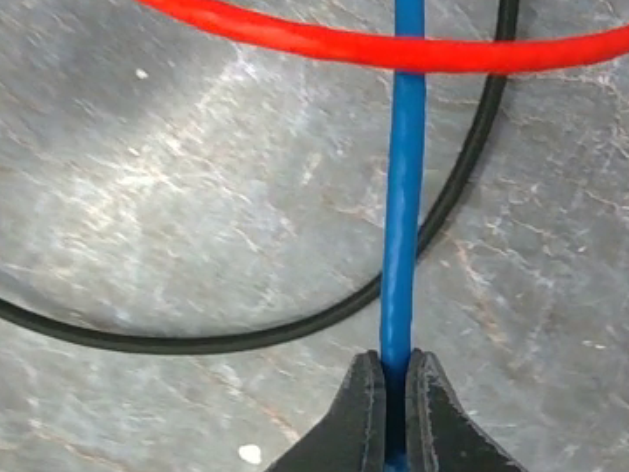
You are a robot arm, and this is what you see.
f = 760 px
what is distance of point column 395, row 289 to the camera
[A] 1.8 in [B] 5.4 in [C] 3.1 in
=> B
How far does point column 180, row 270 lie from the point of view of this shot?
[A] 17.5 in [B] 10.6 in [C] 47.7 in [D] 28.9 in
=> B
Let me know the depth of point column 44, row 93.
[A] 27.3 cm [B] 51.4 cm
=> A
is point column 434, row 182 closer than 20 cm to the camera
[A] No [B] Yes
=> A
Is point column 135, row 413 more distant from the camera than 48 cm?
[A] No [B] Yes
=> A
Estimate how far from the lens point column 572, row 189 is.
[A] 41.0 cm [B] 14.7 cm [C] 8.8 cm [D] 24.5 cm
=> D
